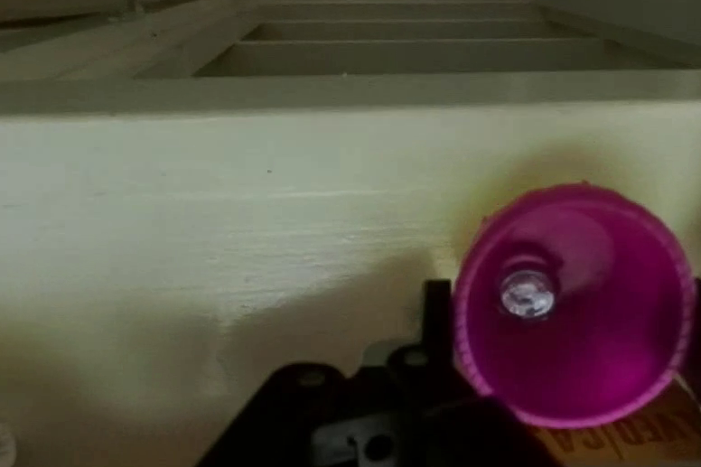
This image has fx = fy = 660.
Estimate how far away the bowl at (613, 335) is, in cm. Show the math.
Actual span ≈ 5.7 cm
Opposite edges: (468, 250), (679, 368)
Span in the image = √((679 − 468)² + (368 − 250)²) = 242 px
Distance from the camera = focal length × actual span ÷ span in the image = 660 × 5.7 ÷ 242 = 15.5 cm
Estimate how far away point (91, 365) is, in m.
0.239
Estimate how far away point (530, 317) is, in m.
0.171
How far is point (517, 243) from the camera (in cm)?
16.7
